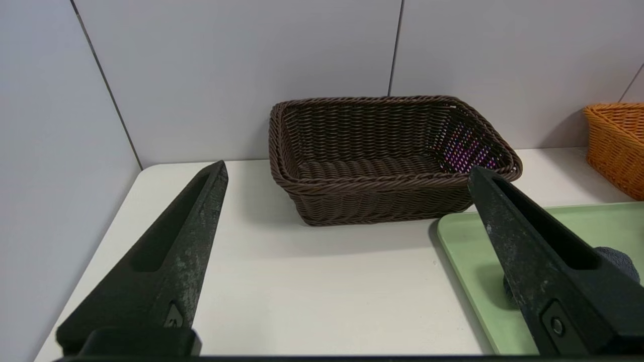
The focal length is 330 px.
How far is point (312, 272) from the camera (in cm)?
37.5
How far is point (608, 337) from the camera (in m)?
0.062
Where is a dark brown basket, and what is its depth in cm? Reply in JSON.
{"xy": [374, 156], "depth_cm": 53.5}
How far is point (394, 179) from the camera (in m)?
0.351
